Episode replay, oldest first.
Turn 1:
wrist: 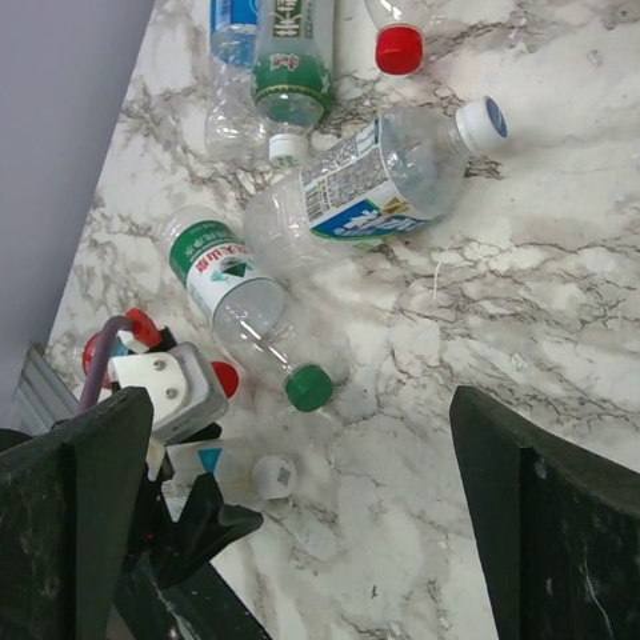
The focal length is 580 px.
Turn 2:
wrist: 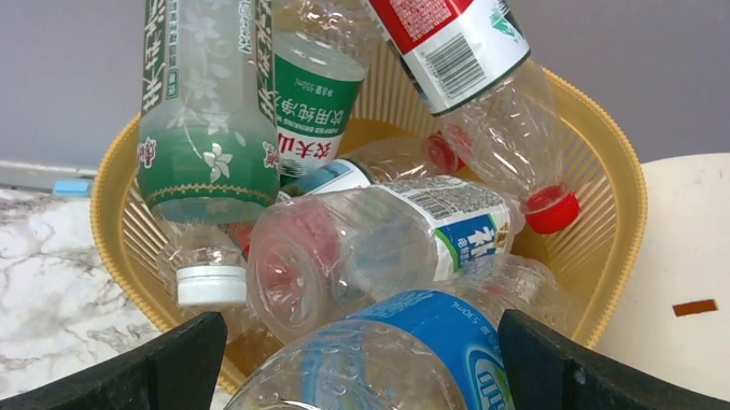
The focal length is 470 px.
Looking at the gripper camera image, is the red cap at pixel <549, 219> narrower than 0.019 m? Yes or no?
no

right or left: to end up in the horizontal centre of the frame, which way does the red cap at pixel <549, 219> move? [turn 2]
left

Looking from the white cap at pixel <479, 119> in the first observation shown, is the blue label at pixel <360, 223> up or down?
down

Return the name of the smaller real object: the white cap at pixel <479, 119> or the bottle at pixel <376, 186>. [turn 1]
white cap

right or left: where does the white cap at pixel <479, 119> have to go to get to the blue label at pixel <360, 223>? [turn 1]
left

